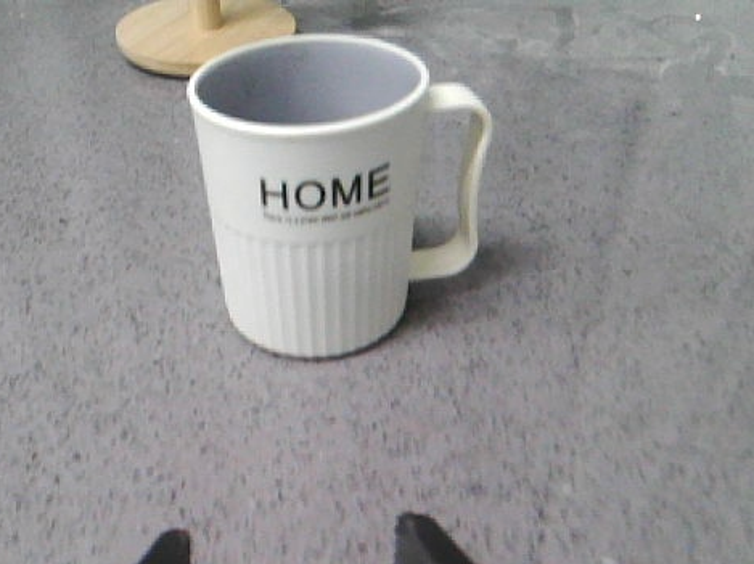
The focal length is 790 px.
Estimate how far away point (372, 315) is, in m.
0.304
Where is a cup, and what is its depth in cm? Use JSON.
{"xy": [357, 135], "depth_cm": 24.8}
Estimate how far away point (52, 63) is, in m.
0.560
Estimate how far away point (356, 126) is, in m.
0.246
